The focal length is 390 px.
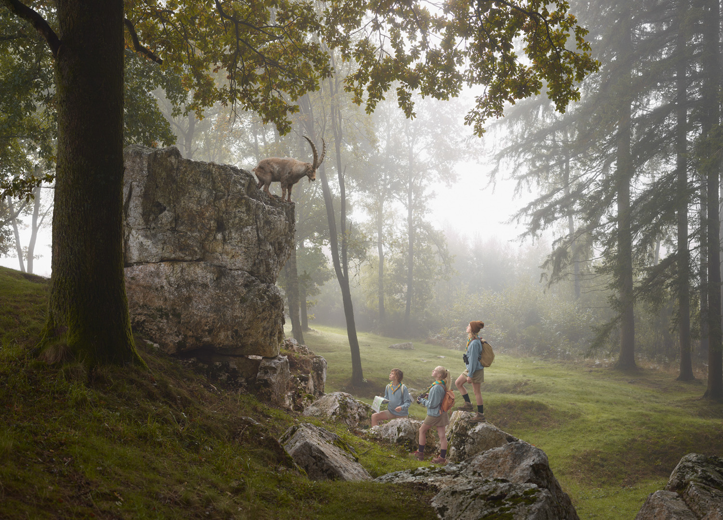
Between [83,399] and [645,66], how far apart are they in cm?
2201

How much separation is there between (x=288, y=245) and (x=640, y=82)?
1658 centimetres

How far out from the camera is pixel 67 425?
360cm

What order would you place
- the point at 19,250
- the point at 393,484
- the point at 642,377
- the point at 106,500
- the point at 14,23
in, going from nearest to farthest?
the point at 106,500
the point at 393,484
the point at 14,23
the point at 642,377
the point at 19,250

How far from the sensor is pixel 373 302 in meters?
33.3

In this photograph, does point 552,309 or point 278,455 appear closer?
point 278,455

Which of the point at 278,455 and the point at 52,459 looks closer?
the point at 52,459

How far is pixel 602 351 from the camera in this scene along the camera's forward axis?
21.4 metres

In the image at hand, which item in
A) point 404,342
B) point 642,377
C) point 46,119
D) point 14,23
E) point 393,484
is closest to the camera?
point 393,484

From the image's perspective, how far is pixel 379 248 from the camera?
33312mm

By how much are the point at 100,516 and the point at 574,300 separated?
2963 centimetres

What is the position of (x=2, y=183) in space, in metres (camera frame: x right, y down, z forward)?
(-4.22, -0.90, 4.61)

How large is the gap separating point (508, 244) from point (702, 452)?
33.3 meters

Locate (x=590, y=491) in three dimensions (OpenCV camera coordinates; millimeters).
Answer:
(4521, 4564, 7738)

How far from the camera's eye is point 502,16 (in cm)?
710

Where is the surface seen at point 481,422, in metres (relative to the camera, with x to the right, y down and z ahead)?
(2.35, 3.20, 7.70)

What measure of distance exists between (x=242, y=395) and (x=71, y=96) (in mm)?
5100

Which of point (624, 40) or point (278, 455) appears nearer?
point (278, 455)

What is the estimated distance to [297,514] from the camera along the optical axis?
359 centimetres

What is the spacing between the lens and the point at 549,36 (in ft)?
22.4

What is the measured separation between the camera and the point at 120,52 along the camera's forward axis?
5117 mm

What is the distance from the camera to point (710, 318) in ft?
44.3

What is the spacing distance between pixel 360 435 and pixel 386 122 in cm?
3094
